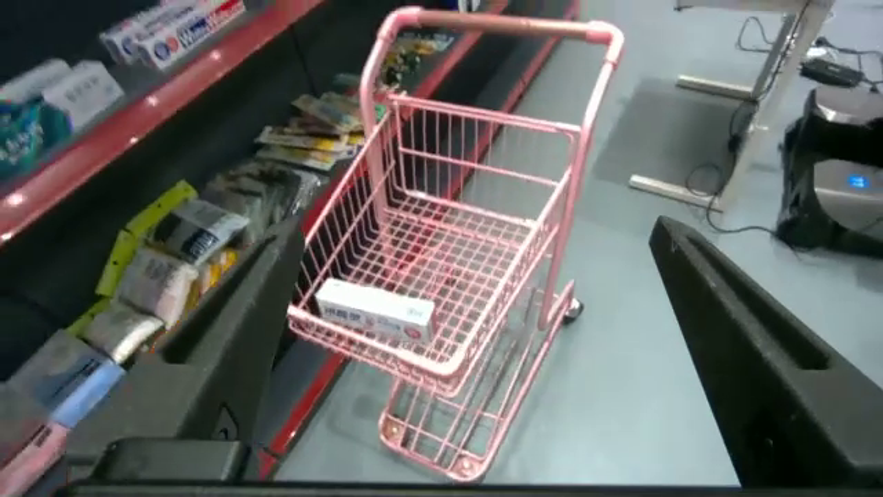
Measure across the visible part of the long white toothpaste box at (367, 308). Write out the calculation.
Physical size ≈ 18.7 cm
Endpoints: (317, 297), (432, 324)
Size in the image = √((432 - 317)² + (324 - 297)²) = 118 px
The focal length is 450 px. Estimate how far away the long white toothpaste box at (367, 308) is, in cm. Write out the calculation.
Distance = focal length · physical size / size in the image = 450 · 18.7 / 118 = 71.3 cm
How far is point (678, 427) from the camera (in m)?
1.15
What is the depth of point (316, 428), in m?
1.28
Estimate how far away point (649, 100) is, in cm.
186.5
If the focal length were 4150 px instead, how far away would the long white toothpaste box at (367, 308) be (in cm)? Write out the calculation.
Distance = focal length · physical size / size in the image = 4150 · 18.7 / 118 = 657.7 cm
